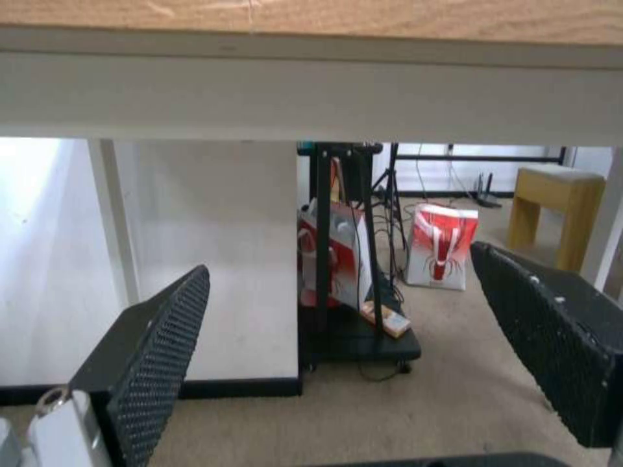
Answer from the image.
The 3D distance between the spot at pixel (289, 50) and the spot at pixel (302, 386) comes to 37 inches.
The vector from the spot at pixel (406, 417) to the spot at pixel (590, 39) has a length of 36 inches.
The segment joining the spot at pixel (119, 380) and the spot at pixel (15, 338) has a length of 45 inches.
Of the spot at pixel (119, 380) and the spot at pixel (406, 417), the one with the larger depth is the spot at pixel (406, 417).
